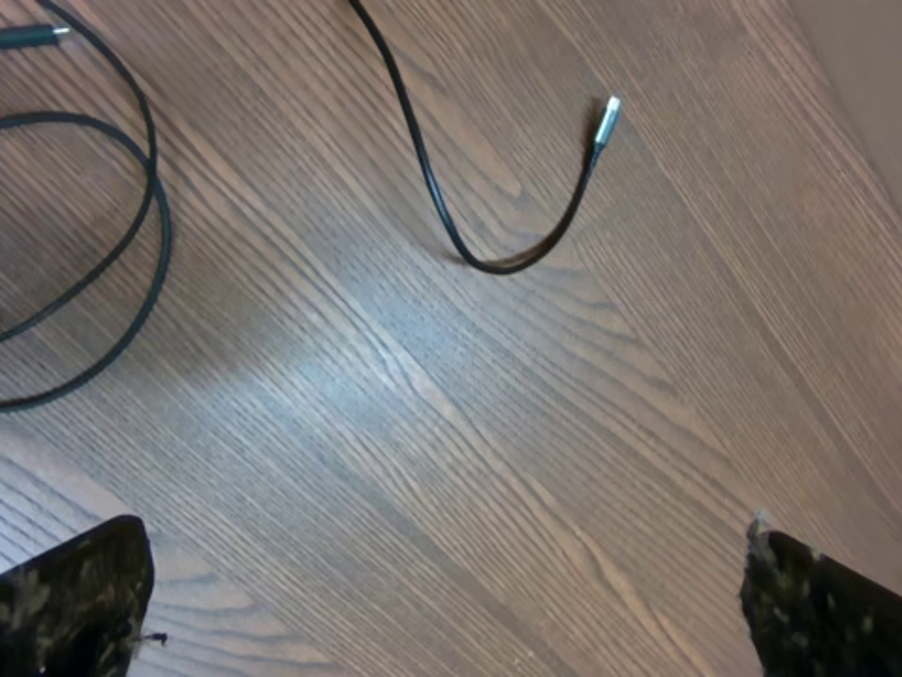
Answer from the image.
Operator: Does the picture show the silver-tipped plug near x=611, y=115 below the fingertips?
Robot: no
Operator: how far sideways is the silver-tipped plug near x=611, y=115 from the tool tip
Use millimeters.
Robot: right by 97
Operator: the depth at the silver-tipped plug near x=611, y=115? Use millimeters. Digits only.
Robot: 381
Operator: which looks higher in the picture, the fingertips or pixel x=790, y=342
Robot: pixel x=790, y=342
